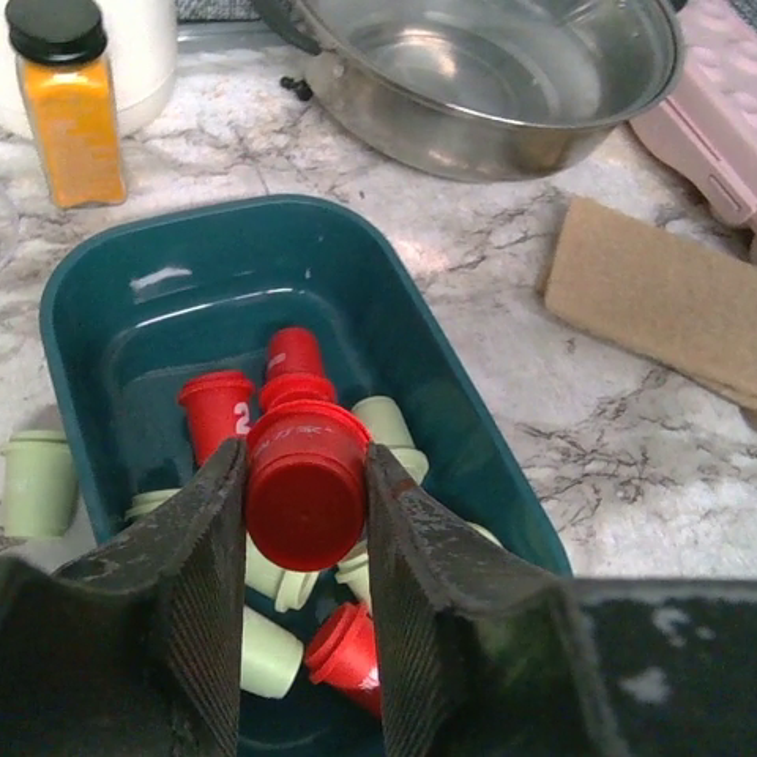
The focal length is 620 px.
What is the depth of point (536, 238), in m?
0.414
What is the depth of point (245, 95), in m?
0.431
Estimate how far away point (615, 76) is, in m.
0.440
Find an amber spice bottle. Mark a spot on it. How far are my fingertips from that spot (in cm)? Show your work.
Where the fingertips would meet: at (291, 455), depth ~ 15.0 cm
Amber spice bottle: at (57, 35), depth ~ 27.3 cm
Forward = object depth - fingertip depth = 27.3 - 15.0 = 12.3 cm
Right of the fingertips ~ -11.0 cm
Down from the fingertips ~ -17.2 cm
Straight-line distance = sqrt(forward**2 + right**2 + down**2) = sqrt(12.3**2 + (-11.0)**2 + (-17.2)**2) = 23.8 cm
